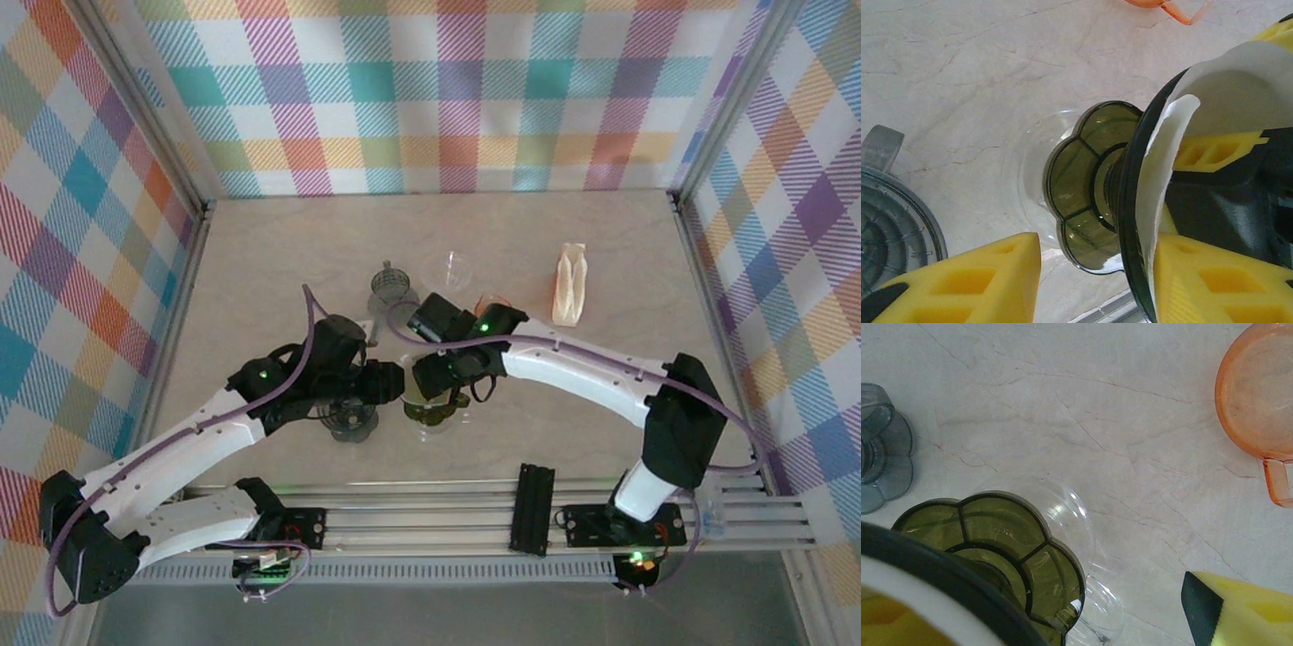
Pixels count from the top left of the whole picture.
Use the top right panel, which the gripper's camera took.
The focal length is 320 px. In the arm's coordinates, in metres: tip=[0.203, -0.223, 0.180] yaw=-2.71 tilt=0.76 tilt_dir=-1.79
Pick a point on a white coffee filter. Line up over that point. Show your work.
White coffee filter: pixel (1245, 87)
Spot straight below the gripper: (1096, 249)
Error right in the image ~ 0.060 m
Error up in the image ~ 0.054 m
Image right, in the arm's axes = (cos(yaw), sin(yaw)) = (cos(-2.71), sin(-2.71)) = (-0.908, -0.418)
Image up, in the arm's axes = (-sin(yaw), cos(yaw)) = (0.418, -0.908)
Move = error right * image right + error up * image up = 0.060 * (-0.908, -0.418) + 0.054 * (0.418, -0.908) = (-0.032, -0.074) m
Target = tip + move = (0.203, -0.223) + (-0.032, -0.074) = (0.171, -0.297) m
Distance to move = sqrt((-0.032)**2 + (-0.074)**2) = 0.081 m
Lined up already (within 0.02 m)? 0.081 >= 0.02, so no
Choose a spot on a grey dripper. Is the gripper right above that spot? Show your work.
Grey dripper: pixel (878, 234)
Spot straight below the gripper: (1096, 249)
Error right in the image ~ -0.062 m
Error up in the image ~ -0.015 m (measured in the arm's xy plane; from this camera angle, the point appears above the landing spot)
Image right, in the arm's axes = (cos(yaw), sin(yaw)) = (cos(-2.71), sin(-2.71)) = (-0.908, -0.418)
Image up, in the arm's axes = (-sin(yaw), cos(yaw)) = (0.418, -0.908)
Move = error right * image right + error up * image up = -0.062 * (-0.908, -0.418) + (-0.015) * (0.418, -0.908) = (0.050, 0.040) m
Target = tip + move = (0.203, -0.223) + (0.050, 0.040) = (0.253, -0.183) m
Distance to move = sqrt(0.050**2 + 0.040**2) = 0.064 m
Lined up (within 0.02 m)? 0.064 >= 0.02, so no
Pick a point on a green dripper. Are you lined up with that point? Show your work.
Green dripper: pixel (1082, 193)
Spot straight below the gripper: (1096, 249)
Error right in the image ~ 0.029 m (measured in the arm's xy plane; from this camera angle, the point appears left of the landing spot)
Error up in the image ~ 0.012 m
Image right, in the arm's axes = (cos(yaw), sin(yaw)) = (cos(-2.71), sin(-2.71)) = (-0.908, -0.418)
Image up, in the arm's axes = (-sin(yaw), cos(yaw)) = (0.418, -0.908)
Move = error right * image right + error up * image up = 0.029 * (-0.908, -0.418) + 0.012 * (0.418, -0.908) = (-0.021, -0.023) m
Target = tip + move = (0.203, -0.223) + (-0.021, -0.023) = (0.182, -0.246) m
Distance to move = sqrt((-0.021)**2 + (-0.023)**2) = 0.031 m
Lined up (within 0.02 m)? 0.031 >= 0.02, so no
